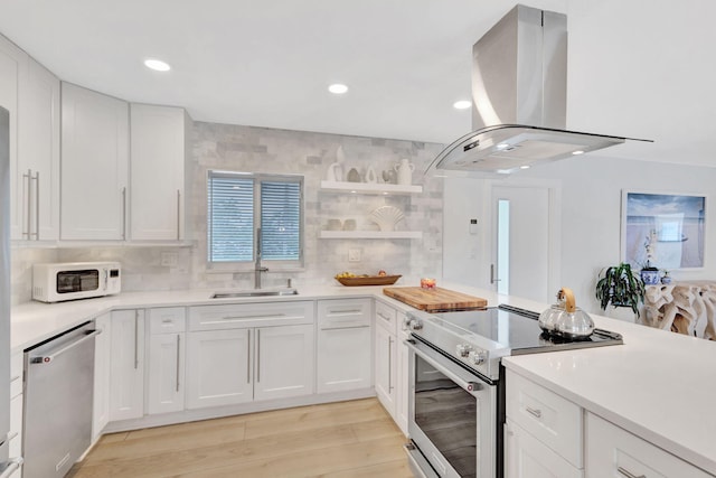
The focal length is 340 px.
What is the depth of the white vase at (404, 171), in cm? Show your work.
Edge pixels: (404, 158), (404, 185)
True size ≈ 26.0 cm
Size in pixels = 185 - 158 = 27 px
Depth = focal length * true size / size in pixels = 340 * 26.0 / 27 = 327.4 cm
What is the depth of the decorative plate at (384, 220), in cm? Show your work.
Edge pixels: (370, 215), (403, 215)
True size ≈ 33.1 cm
Size in pixels = 403 - 370 = 33 px
Depth = focal length * true size / size in pixels = 340 * 33.1 / 33 = 341.0 cm
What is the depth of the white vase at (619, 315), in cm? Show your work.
Edge pixels: (605, 310), (637, 318)
True size ≈ 38.6 cm
Size in pixels = sqrt((637 - 605)^2 + (318 - 310)^2) = 33 px
Depth = focal length * true size / size in pixels = 340 * 38.6 / 33 = 397.7 cm
